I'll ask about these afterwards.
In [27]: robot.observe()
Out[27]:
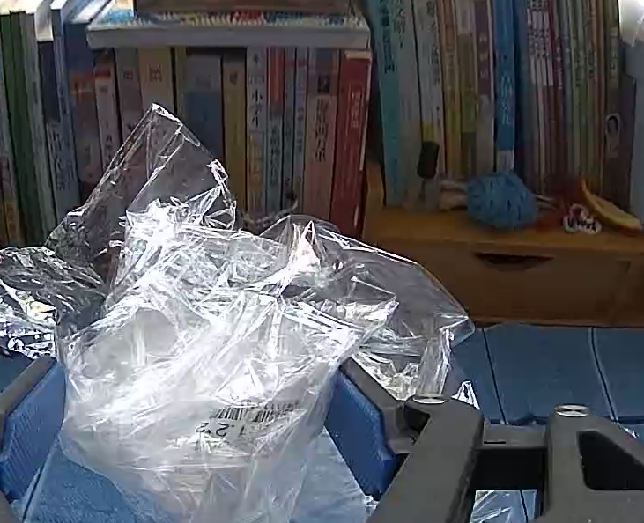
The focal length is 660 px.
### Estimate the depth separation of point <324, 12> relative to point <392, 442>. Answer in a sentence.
The front-to-back separation from point <392, 442> back to point <324, 12> is 36.4 centimeters.

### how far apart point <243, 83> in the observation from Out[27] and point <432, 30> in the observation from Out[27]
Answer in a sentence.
The direct distance between point <243, 83> in the observation from Out[27] and point <432, 30> in the observation from Out[27] works out to 15.8 centimeters.

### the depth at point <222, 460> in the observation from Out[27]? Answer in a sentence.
The camera sees point <222, 460> in the observation from Out[27] at a depth of 14.6 centimeters.

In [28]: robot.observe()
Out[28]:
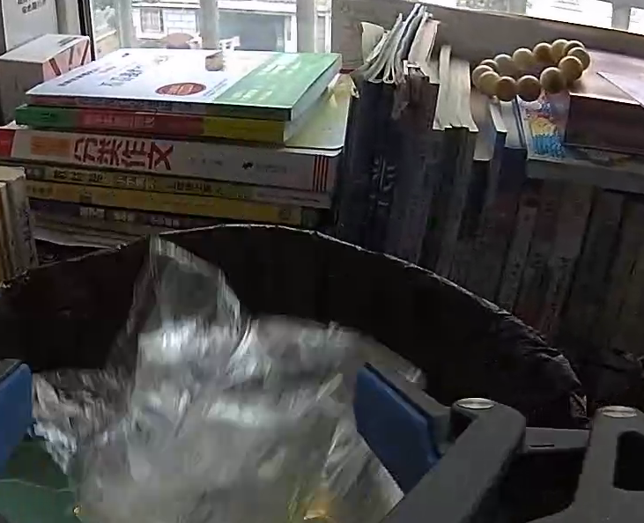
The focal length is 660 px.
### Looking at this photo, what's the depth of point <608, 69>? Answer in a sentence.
The range from the camera to point <608, 69> is 52.5 centimeters.

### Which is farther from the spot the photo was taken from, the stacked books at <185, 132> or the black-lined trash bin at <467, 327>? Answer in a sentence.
Between the stacked books at <185, 132> and the black-lined trash bin at <467, 327>, the one lying at greater depth is the stacked books.

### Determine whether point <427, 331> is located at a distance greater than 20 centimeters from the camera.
yep

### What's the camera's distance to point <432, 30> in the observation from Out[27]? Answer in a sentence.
The estimated depth of point <432, 30> in the observation from Out[27] from the camera is 50.2 centimeters.

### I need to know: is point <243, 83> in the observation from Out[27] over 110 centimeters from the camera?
nope

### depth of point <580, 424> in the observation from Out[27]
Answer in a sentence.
The camera is separated from point <580, 424> in the observation from Out[27] by 9.7 centimeters.

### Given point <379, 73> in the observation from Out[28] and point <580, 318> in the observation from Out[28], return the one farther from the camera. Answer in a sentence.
Of point <379, 73> in the observation from Out[28] and point <580, 318> in the observation from Out[28], the one sitting further away is point <580, 318> in the observation from Out[28].

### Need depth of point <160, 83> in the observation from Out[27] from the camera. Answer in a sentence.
Looking through the camera, point <160, 83> in the observation from Out[27] is about 47.9 centimeters away.

